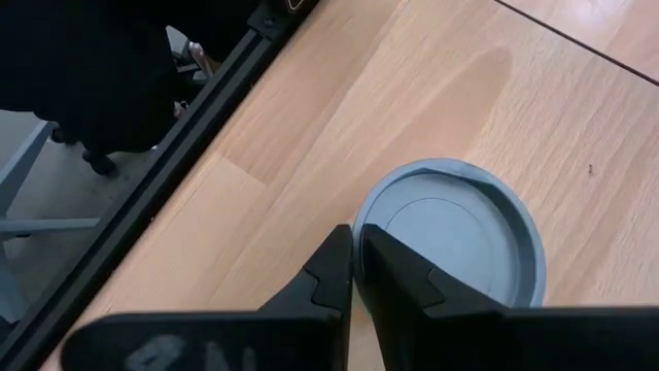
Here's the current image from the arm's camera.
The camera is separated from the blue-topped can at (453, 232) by 11 centimeters.
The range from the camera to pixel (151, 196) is 21 centimeters.
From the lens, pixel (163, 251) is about 21 centimeters away.
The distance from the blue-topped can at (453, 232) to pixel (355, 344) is 8 centimeters.
